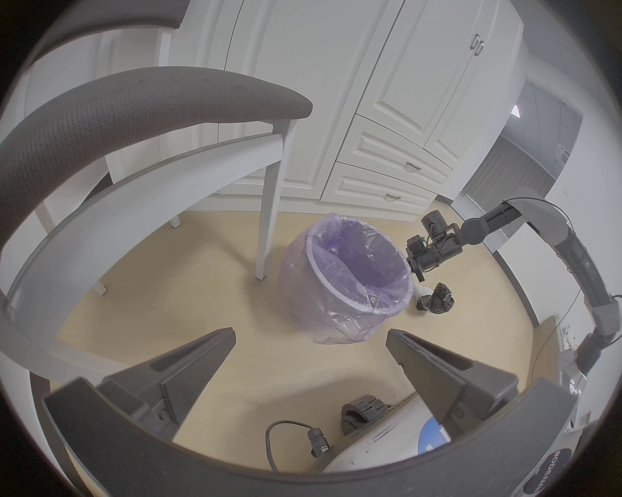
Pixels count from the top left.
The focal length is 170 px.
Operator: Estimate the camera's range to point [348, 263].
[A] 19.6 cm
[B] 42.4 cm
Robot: [B] 42.4 cm
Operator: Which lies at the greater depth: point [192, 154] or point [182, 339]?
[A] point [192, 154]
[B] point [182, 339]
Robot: [B] point [182, 339]
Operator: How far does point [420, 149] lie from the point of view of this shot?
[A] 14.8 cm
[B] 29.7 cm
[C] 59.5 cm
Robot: [C] 59.5 cm
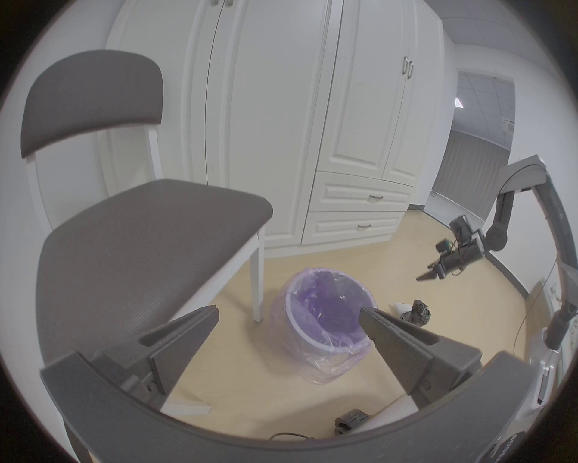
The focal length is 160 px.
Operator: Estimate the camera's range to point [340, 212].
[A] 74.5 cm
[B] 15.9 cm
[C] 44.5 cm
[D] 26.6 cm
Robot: [A] 74.5 cm
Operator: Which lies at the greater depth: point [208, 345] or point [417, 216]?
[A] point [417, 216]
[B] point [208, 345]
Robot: [A] point [417, 216]
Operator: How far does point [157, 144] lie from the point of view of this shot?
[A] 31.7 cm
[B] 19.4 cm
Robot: [A] 31.7 cm
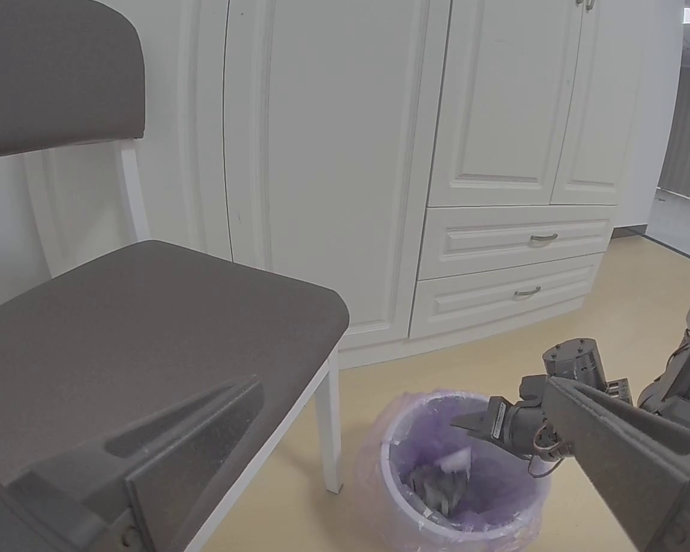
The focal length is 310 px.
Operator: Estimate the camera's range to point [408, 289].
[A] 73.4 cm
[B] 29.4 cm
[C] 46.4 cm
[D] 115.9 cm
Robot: [A] 73.4 cm
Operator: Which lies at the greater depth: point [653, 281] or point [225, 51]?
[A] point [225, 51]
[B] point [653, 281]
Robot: [B] point [653, 281]
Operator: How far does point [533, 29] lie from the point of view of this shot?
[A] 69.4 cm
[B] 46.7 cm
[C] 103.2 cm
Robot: [B] 46.7 cm
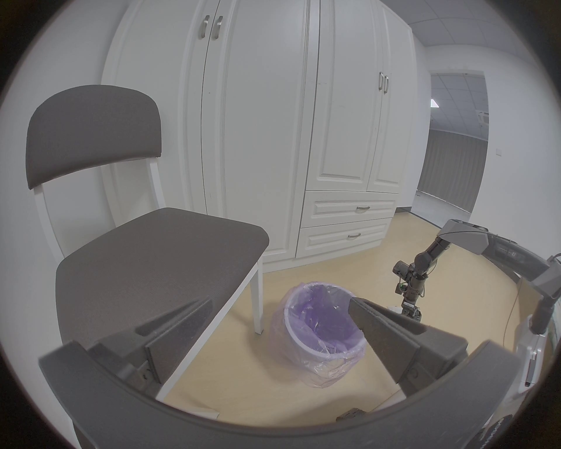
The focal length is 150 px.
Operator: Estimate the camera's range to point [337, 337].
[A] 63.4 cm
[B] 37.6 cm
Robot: [B] 37.6 cm
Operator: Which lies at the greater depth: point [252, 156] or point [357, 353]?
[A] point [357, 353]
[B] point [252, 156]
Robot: [B] point [252, 156]
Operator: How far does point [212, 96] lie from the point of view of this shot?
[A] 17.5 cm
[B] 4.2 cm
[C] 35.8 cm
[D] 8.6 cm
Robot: [C] 35.8 cm
